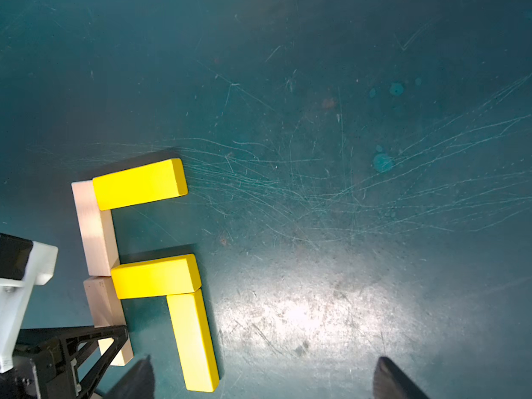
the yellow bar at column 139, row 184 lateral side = left
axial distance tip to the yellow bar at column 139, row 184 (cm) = 17
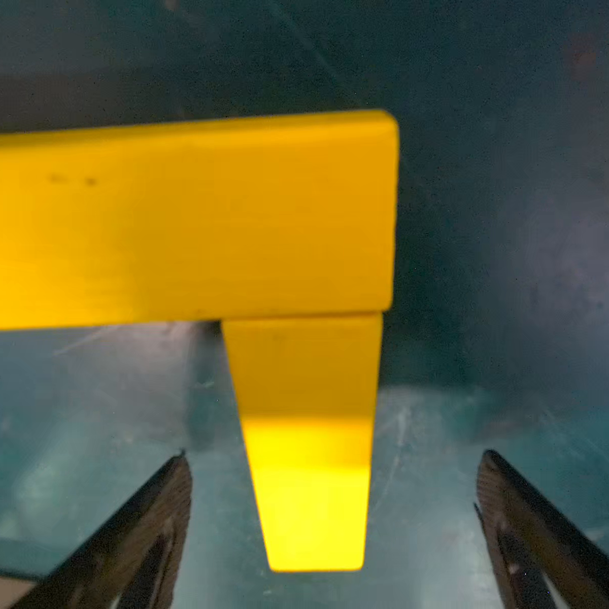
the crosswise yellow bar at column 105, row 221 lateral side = left
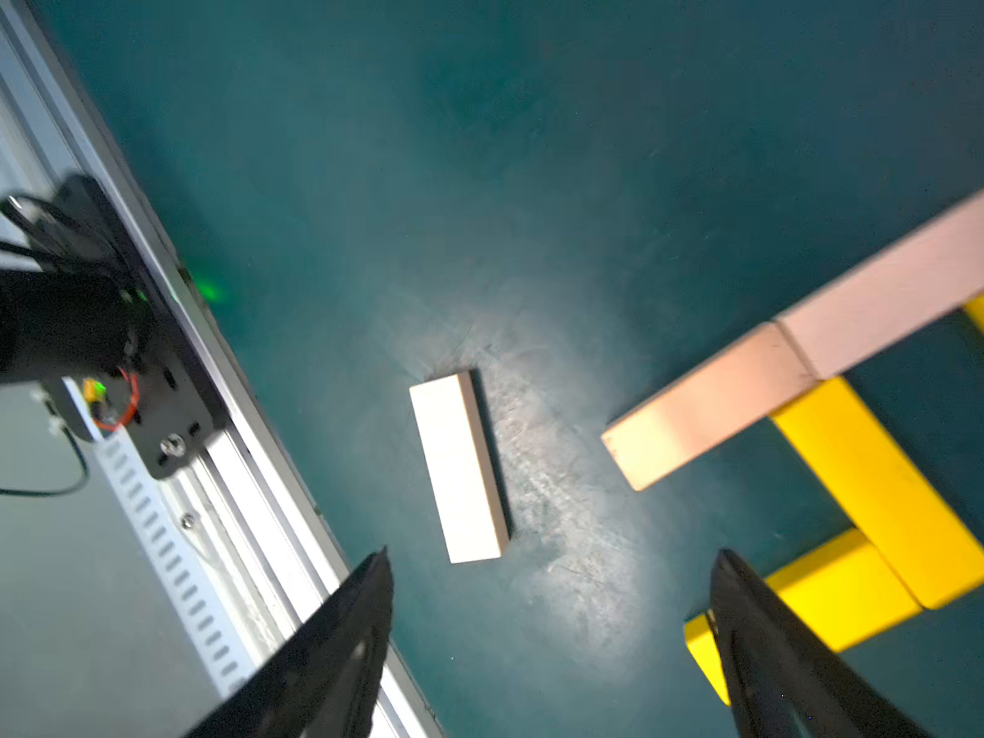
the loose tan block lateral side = left
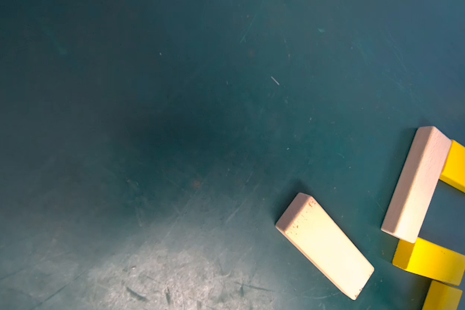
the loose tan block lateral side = right
